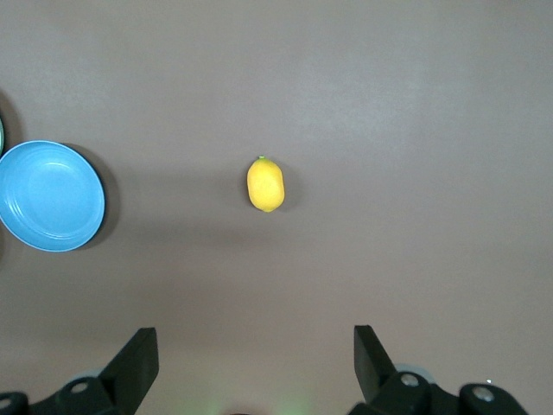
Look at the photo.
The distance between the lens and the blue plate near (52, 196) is 59.7 centimetres.
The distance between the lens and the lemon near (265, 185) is 53.5 centimetres.
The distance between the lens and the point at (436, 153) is 57.1 centimetres.
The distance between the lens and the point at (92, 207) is 59.6 centimetres.
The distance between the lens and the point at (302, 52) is 54.4 centimetres.
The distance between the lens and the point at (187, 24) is 54.0 centimetres.
